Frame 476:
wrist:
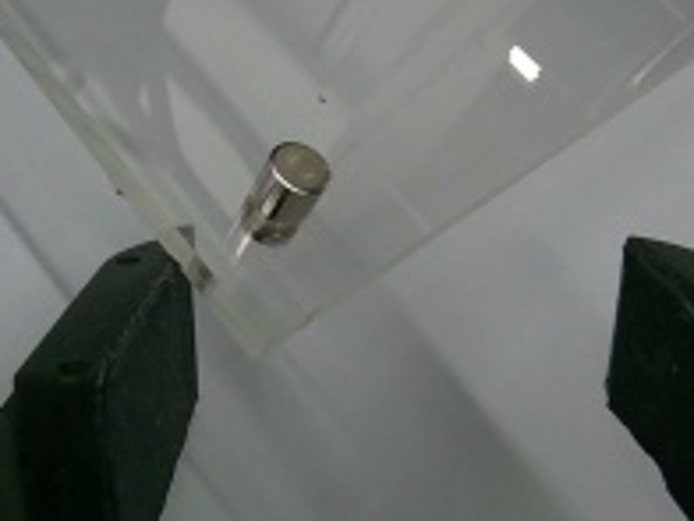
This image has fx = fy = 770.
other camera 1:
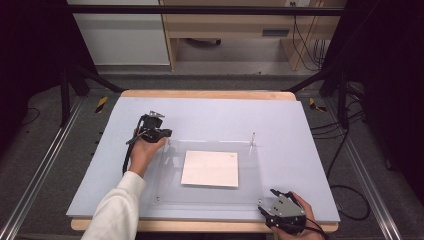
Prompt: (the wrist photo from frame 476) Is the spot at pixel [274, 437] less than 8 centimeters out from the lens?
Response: no

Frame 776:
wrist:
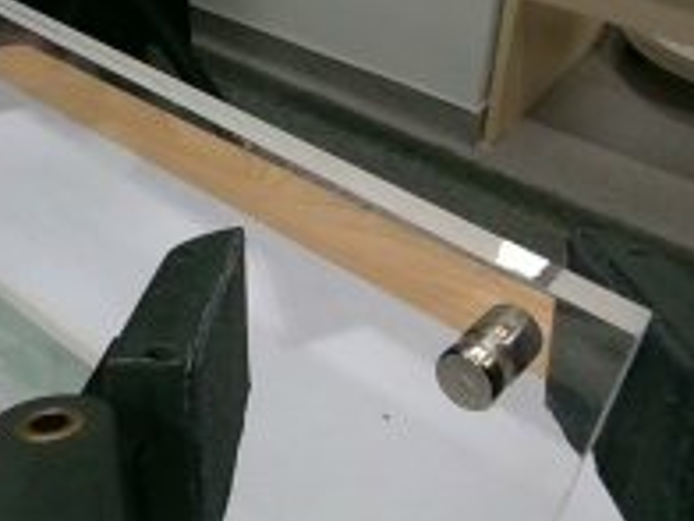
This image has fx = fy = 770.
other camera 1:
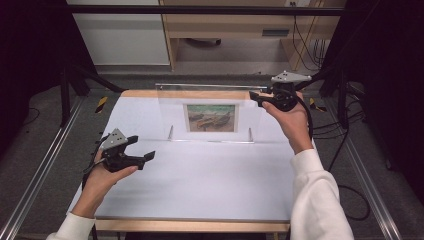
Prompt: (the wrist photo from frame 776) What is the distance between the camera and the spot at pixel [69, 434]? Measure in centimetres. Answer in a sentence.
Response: Its depth is about 6.6 centimeters.

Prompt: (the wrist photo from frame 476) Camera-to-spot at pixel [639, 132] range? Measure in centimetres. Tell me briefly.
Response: Roughly 19.2 centimeters.

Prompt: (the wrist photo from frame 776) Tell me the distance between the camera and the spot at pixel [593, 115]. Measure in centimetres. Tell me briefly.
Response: About 171.5 centimeters from the camera.

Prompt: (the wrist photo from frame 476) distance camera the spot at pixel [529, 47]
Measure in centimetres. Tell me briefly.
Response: Roughly 20.0 centimeters from the viewpoint.

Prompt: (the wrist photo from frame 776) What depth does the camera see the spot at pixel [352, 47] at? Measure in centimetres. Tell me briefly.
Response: Depth: 163.2 centimeters.

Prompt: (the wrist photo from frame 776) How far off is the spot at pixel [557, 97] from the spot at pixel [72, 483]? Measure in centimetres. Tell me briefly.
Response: roughly 181.5 centimeters

